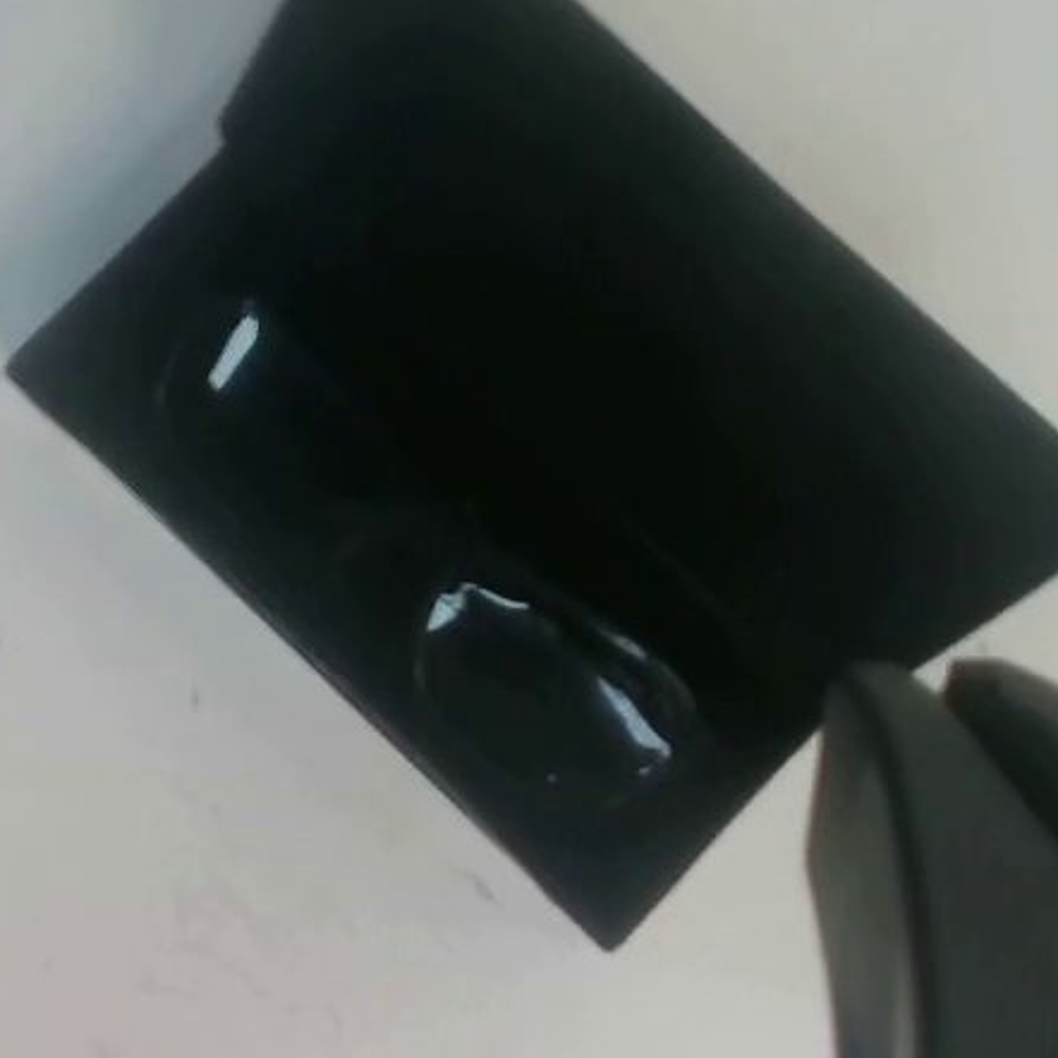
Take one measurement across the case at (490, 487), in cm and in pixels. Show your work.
Physical size ~ 12.6 cm
Edges: (323, 673), (768, 178)
Size in the image = sqrt((768 - 323)**2 + (673 - 178)**2) = 666 px
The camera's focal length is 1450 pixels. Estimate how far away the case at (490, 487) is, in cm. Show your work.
Distance = focal length * physical size / size in the image = 1450 * 12.6 / 666 = 27.4 cm
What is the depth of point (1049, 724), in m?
0.10
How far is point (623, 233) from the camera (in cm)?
27.5
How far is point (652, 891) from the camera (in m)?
0.28
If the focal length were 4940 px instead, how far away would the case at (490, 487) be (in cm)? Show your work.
Distance = focal length * physical size / size in the image = 4940 * 12.6 / 666 = 93.5 cm
